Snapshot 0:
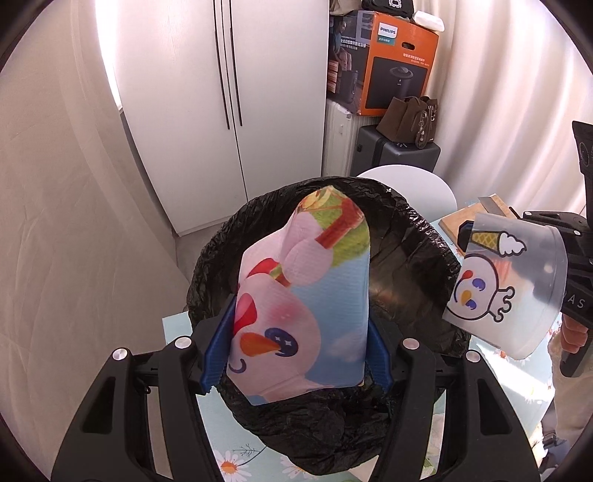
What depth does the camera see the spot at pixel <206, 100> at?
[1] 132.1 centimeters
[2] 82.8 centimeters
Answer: [2]
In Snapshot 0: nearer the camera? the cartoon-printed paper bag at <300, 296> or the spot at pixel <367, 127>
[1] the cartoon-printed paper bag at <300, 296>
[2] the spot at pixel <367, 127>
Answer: [1]
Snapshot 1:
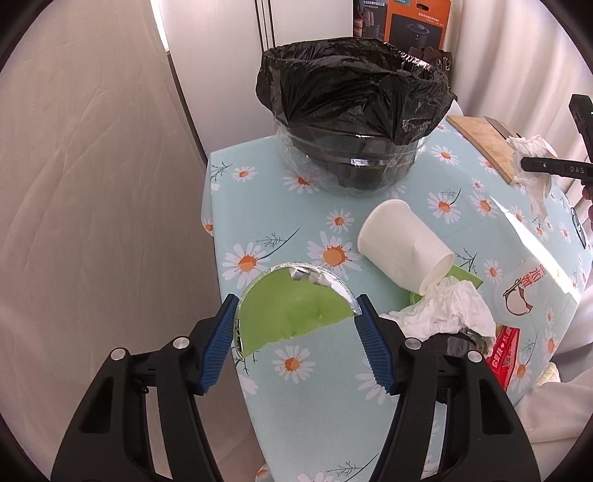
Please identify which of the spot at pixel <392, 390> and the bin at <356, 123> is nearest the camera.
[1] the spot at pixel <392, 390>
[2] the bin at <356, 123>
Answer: [1]
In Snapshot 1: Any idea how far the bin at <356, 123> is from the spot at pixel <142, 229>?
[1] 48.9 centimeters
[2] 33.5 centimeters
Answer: [1]
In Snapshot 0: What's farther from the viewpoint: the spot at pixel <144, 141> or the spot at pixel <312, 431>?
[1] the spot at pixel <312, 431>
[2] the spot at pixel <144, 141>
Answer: [2]
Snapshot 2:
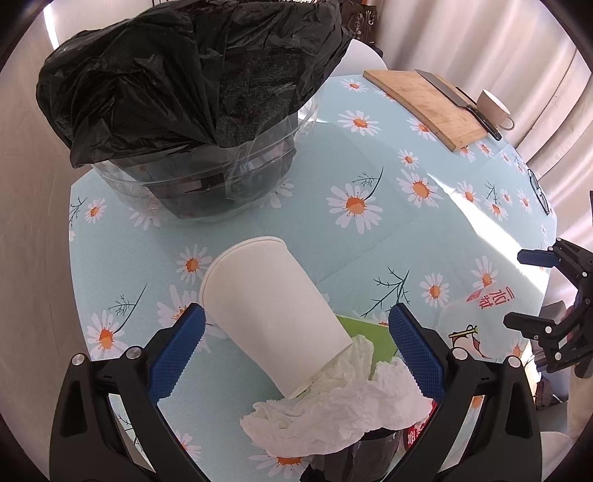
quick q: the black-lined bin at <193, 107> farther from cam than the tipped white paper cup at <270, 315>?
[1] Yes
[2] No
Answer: [2]
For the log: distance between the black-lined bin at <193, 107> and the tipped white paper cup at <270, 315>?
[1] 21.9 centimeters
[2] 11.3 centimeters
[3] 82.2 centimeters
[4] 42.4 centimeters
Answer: [2]
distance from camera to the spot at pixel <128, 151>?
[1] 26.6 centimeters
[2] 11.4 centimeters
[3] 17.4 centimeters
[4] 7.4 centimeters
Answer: [4]
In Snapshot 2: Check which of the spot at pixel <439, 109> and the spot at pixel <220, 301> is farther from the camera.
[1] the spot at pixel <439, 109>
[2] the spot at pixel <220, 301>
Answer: [1]
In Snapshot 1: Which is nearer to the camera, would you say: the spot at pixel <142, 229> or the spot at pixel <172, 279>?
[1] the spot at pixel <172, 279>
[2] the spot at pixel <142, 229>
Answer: [2]
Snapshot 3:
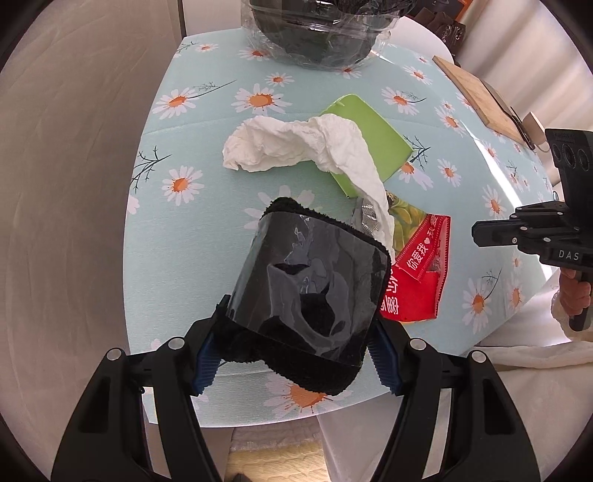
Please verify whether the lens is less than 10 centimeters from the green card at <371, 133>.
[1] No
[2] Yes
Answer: [1]
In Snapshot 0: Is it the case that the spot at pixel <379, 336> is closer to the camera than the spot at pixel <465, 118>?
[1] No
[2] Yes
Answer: [2]
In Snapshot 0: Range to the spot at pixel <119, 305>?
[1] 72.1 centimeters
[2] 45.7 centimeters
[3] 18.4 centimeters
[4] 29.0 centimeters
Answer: [2]
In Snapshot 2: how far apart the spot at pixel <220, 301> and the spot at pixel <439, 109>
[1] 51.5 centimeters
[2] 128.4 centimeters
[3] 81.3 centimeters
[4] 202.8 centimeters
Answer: [1]
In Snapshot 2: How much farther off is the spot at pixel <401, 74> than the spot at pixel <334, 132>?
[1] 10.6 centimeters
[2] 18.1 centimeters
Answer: [1]
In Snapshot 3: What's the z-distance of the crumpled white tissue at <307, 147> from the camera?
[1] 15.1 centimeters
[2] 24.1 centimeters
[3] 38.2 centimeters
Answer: [1]
